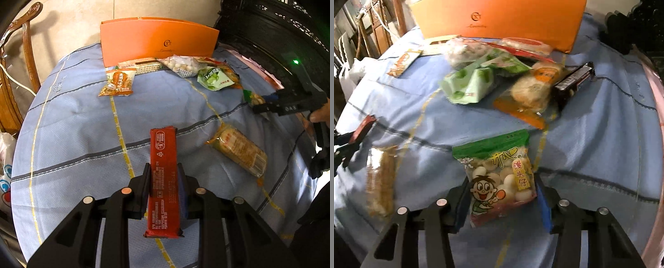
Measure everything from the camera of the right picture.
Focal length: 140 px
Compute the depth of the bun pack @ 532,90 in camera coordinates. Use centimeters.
Roughly 14 cm from the viewpoint.
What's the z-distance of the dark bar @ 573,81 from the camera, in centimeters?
14 cm or so.
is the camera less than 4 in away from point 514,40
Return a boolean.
False
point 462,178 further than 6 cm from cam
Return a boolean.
True
